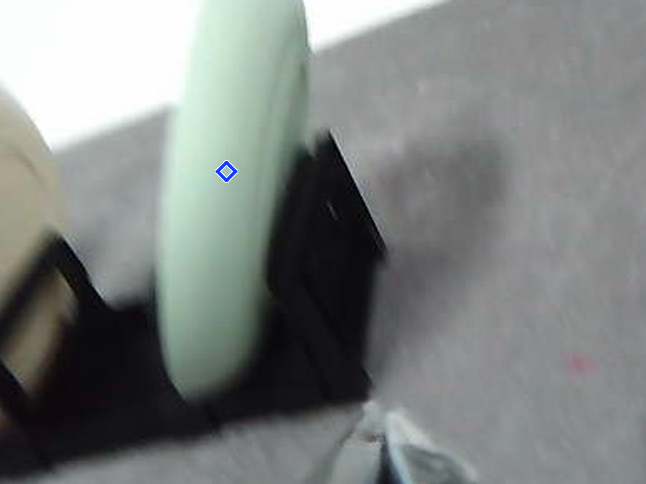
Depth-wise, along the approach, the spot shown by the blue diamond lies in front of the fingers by 0.136 m.
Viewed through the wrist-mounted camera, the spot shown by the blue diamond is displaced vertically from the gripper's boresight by 0.016 m up.
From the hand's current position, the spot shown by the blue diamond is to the left.
